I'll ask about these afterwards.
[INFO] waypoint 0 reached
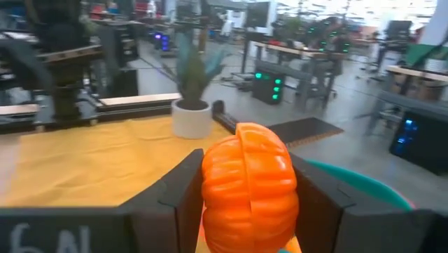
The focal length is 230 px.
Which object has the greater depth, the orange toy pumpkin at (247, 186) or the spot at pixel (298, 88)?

The spot at pixel (298, 88) is deeper.

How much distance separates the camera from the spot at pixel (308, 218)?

Roughly 0.08 m from the viewpoint.

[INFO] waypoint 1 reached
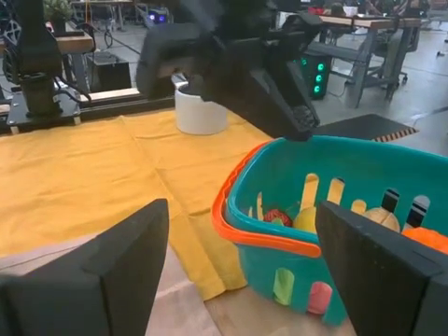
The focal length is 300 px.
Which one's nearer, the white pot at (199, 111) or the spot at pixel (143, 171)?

The spot at pixel (143, 171) is nearer the lens.

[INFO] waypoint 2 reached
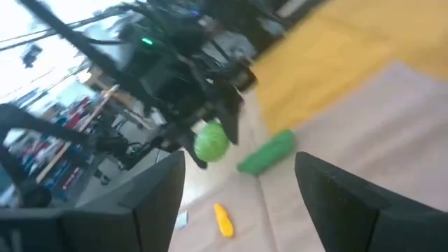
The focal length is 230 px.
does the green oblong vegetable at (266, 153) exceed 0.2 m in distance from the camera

Yes.

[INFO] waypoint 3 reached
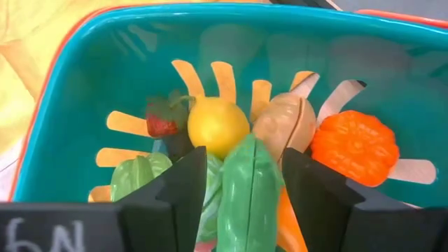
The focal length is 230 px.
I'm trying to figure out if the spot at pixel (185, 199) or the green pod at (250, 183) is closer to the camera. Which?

It's the spot at pixel (185, 199).

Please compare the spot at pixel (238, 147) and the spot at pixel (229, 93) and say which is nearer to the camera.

It's the spot at pixel (238, 147).

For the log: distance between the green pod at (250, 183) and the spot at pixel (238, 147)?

Roughly 0.02 m.

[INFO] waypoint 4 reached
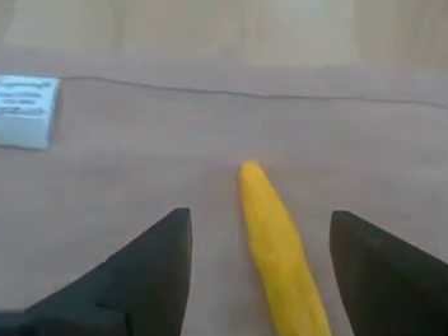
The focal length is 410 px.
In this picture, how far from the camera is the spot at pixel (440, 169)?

0.14 m from the camera.

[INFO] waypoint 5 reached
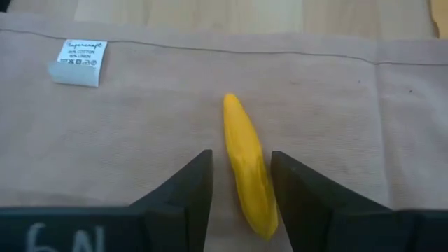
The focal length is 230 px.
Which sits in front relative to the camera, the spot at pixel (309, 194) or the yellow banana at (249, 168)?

Should be the spot at pixel (309, 194).

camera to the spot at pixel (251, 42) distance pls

It's roughly 0.13 m from the lens.

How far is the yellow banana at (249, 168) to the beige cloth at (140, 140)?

About 0.06 m.

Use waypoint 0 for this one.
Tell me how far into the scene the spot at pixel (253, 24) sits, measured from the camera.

4.08 m from the camera.

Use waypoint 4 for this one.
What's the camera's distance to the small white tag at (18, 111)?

0.15 m from the camera.

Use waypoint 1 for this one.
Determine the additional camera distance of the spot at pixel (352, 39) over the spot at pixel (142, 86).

Estimated 3.33 m.

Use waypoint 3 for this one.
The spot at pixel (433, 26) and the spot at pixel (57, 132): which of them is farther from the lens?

The spot at pixel (57, 132) is further.

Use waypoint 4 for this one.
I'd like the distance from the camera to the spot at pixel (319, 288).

I'd say 0.13 m.

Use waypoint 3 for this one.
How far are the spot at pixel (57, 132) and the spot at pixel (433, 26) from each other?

Roughly 0.18 m in a straight line.

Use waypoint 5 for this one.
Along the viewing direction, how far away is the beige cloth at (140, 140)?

It's roughly 0.11 m from the lens.

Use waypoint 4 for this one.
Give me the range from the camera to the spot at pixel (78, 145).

Somewhere near 0.15 m.

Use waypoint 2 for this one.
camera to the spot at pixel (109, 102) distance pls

Depth: 4.05 m.

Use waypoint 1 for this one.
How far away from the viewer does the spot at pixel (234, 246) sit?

It's roughly 0.31 m from the lens.

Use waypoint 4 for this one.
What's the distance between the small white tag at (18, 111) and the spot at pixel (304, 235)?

Estimated: 0.11 m.

